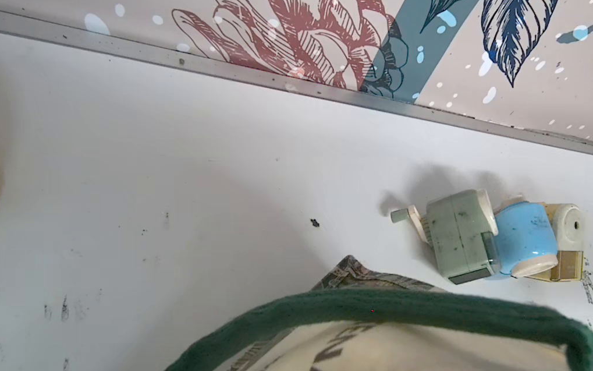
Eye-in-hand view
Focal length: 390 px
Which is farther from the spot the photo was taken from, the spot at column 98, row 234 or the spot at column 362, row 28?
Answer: It would be the spot at column 362, row 28.
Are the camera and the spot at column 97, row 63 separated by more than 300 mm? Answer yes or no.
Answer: Yes
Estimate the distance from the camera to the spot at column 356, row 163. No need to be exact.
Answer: Estimated at 439 mm.
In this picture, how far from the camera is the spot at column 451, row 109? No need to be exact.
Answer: It's 562 mm away.
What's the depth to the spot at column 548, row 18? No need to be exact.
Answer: Maybe 443 mm.
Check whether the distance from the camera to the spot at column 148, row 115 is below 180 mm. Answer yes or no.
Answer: No
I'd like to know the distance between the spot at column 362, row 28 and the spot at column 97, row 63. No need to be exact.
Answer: I'd say 258 mm.
